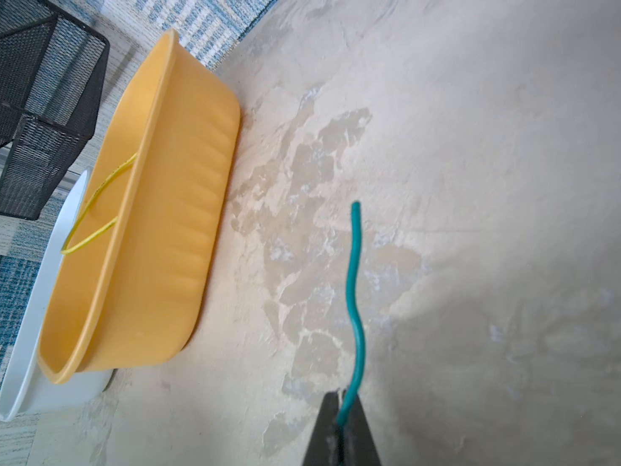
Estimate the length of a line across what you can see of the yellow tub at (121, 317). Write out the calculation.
Physical size: about 20.5 cm
Edge pixels: (104, 369), (201, 65)
Apparent size = sqrt((201 - 104)^2 + (369 - 65)^2) = 319 px
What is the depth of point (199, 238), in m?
0.20
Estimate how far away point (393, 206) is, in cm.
12.8
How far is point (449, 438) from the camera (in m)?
0.09
